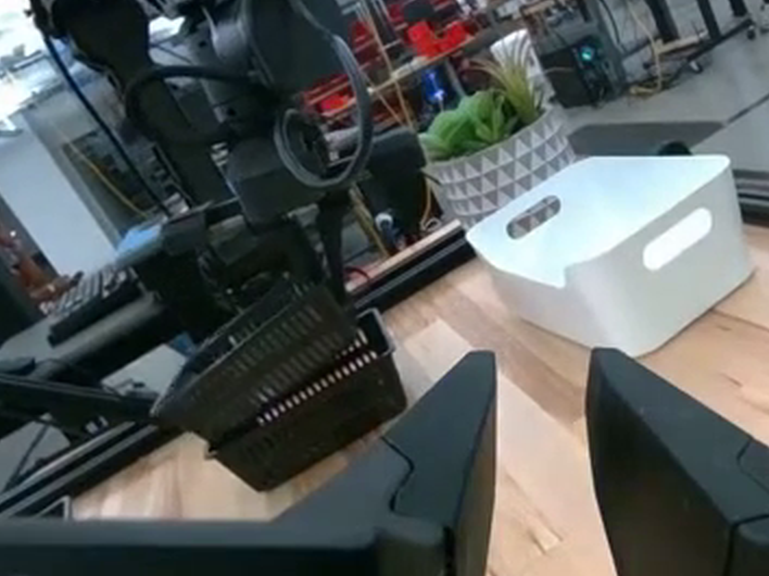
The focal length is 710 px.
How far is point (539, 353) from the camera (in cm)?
53.6
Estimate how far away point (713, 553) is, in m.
0.07
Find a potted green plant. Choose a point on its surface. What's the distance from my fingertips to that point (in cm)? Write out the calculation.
Where the fingertips would meet: at (545, 379), depth: about 10.9 cm
Potted green plant: at (496, 146), depth: about 69.5 cm
Forward = object depth - fingertip depth = 69.5 - 10.9 = 58.6 cm
Right of the fingertips: about 0.8 cm
Down from the fingertips: about -13.0 cm
Total distance = sqrt(forward^2 + right^2 + down^2) = sqrt(58.6^2 + 0.8^2 + (-13.0)^2) = 60.0 cm
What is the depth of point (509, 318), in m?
0.62
